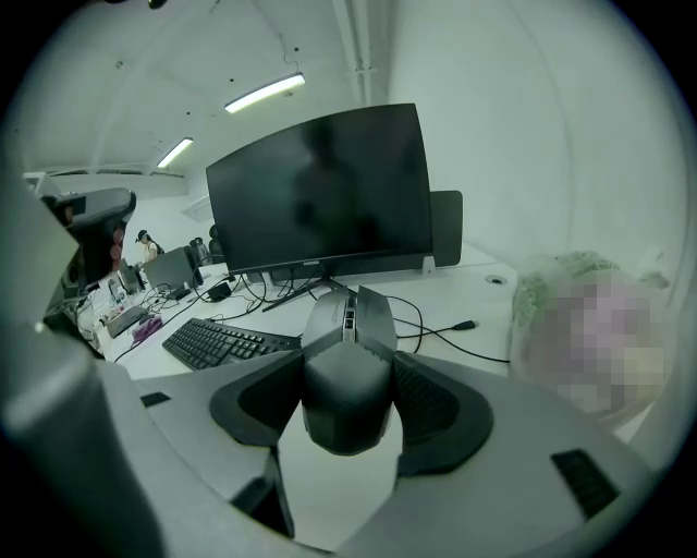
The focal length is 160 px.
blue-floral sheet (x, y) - Blue-floral sheet not found
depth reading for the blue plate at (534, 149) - Can't see any blue plate
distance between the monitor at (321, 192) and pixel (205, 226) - 575.4cm
